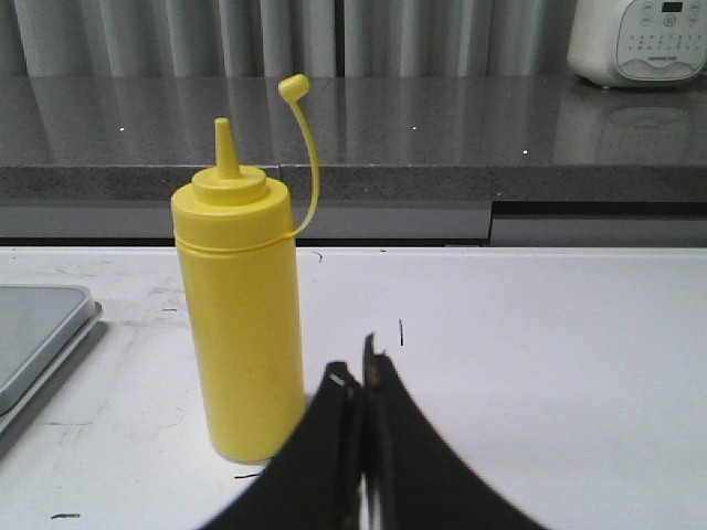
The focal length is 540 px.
**Question:** quick check: the white appliance at (641,39) or pixel (500,505) closer to cam?
A) pixel (500,505)
B) the white appliance at (641,39)
**Answer:** A) pixel (500,505)

**Question:** Which is closest to the camera between pixel (378,413) and pixel (523,20)?
A) pixel (378,413)
B) pixel (523,20)
**Answer:** A) pixel (378,413)

**Question:** I'm wondering how far pixel (147,410) is from the white appliance at (641,39).
A) 280 mm
B) 598 mm
C) 409 mm
D) 874 mm
**Answer:** D) 874 mm

**Question:** For pixel (202,436) and pixel (209,204), whose distance to the camera is larger?
A) pixel (209,204)
B) pixel (202,436)
**Answer:** B) pixel (202,436)

**Question:** How distant is pixel (500,505) from pixel (378,413)?
A) 28 mm
B) 17 mm
**Answer:** A) 28 mm

**Question:** Tell me the distance between the camera and pixel (147,410).
A) 232 mm
B) 143 mm
C) 375 mm
D) 606 mm
**Answer:** C) 375 mm

**Question:** If I'm looking through this camera, how far away is pixel (366,277)?
A) 252 mm
B) 541 mm
C) 2502 mm
D) 1164 mm
**Answer:** B) 541 mm

